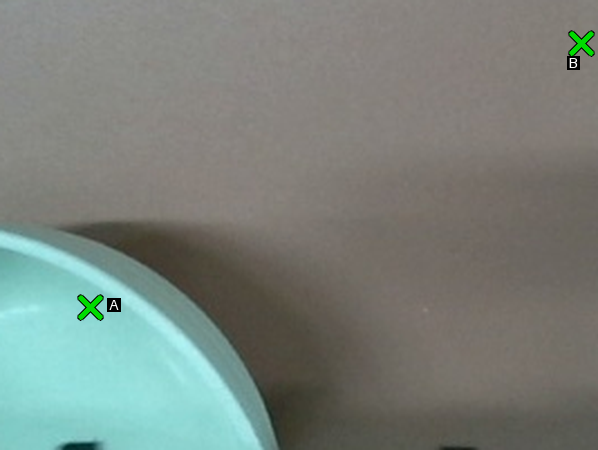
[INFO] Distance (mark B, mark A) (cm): 13.4
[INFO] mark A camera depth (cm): 21.9
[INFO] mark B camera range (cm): 19.2
